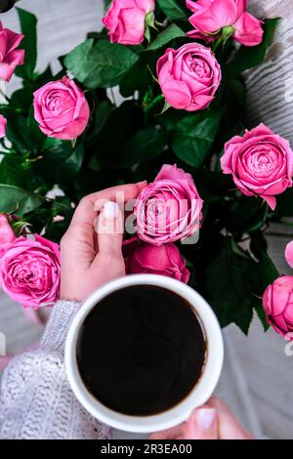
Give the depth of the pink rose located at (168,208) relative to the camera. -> 443 millimeters
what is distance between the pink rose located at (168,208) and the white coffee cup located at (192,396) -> 118 millimeters
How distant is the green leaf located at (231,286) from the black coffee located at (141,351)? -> 142 millimeters
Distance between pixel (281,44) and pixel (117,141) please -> 151 millimeters
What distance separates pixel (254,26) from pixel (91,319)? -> 228 millimeters
